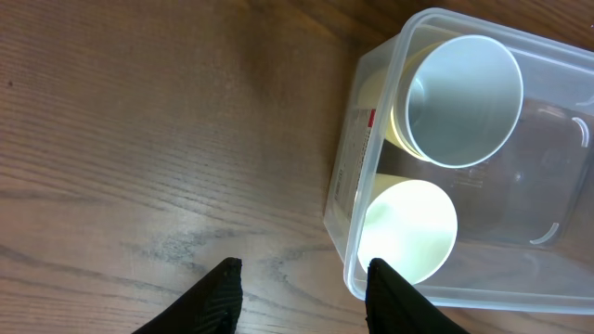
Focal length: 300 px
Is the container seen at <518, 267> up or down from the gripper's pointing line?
In the end effector's frame, the vertical direction toward the container seen at <518, 267> is down.

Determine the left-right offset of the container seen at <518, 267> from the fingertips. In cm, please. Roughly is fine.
26 cm right to line up with the container seen at <518, 267>.

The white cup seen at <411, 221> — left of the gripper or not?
no

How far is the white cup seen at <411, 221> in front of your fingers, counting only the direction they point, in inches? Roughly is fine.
4 in in the pointing direction.

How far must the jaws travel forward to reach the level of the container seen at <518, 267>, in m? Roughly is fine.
Estimated 0.20 m.

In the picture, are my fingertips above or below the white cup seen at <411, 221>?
In the picture, the fingertips are below the white cup seen at <411, 221>.

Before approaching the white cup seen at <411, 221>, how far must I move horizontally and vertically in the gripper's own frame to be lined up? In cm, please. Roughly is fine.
The in-plane displacement from the gripper axis to the white cup seen at <411, 221> amounts to 8 cm right and 5 cm down.

